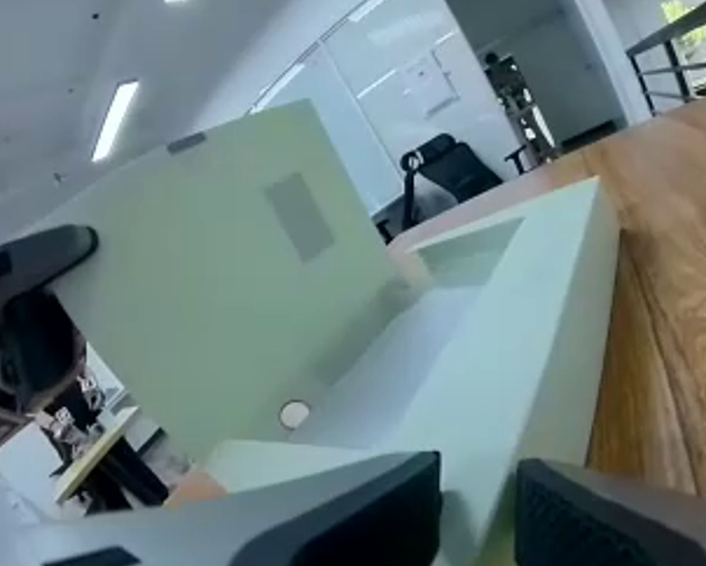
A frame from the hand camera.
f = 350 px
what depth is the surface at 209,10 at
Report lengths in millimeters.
Roughly 3331 mm
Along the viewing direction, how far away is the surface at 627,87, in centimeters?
Roughly 183.4 cm
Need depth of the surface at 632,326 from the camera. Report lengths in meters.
Roughly 0.166 m
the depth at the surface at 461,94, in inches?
Roughly 102.0 in
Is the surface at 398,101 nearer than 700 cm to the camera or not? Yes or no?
Yes
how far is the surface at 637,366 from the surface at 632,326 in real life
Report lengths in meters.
Roughly 0.036 m
